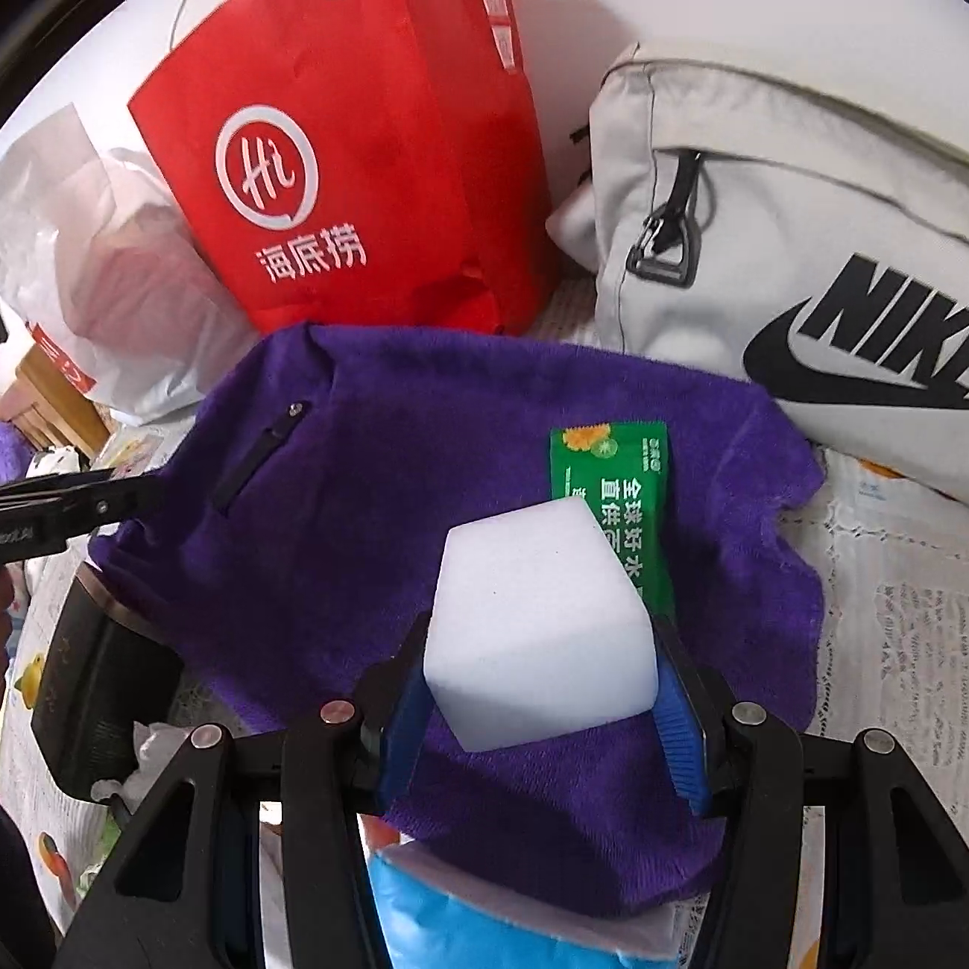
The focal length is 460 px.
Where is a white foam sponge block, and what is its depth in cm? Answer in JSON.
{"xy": [540, 644], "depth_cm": 9.5}
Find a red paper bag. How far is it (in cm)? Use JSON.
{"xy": [349, 156], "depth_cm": 15.8}
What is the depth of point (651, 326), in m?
0.196
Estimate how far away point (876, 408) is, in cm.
15.6
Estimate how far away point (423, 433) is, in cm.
23.8
